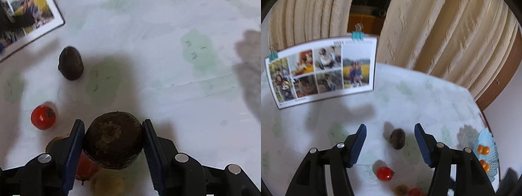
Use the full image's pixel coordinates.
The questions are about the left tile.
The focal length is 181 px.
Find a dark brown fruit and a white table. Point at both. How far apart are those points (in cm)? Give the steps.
Dark brown fruit: at (113, 140), depth ≈ 10.3 cm
White table: at (172, 11), depth ≈ 26.3 cm
Gap in the image plane ≈ 17.6 cm
Depth gap = 26.3 - 10.3 = 16.0 cm
Distance = sqrt(gap in the image plane^2 + depth gap^2) = sqrt(17.6^2 + 16.0^2) = 23.8 cm
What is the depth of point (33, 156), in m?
0.17
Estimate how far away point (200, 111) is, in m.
0.15
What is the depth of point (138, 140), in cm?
10.7
